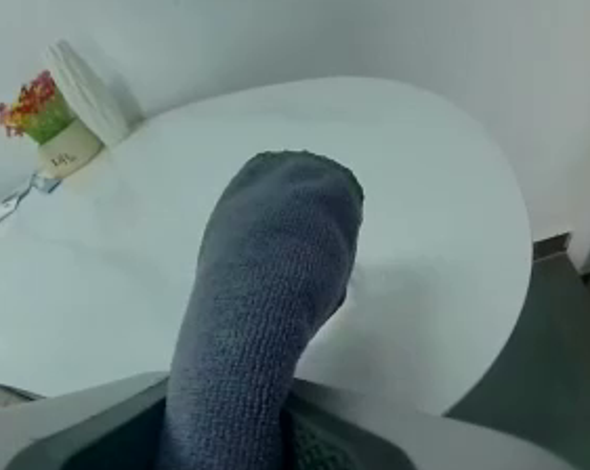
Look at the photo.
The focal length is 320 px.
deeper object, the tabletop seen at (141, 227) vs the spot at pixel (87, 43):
The spot at pixel (87, 43)
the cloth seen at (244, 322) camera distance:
80 millimetres
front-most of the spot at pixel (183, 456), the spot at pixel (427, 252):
The spot at pixel (183, 456)
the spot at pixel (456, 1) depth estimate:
433 millimetres
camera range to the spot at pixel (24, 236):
397 millimetres
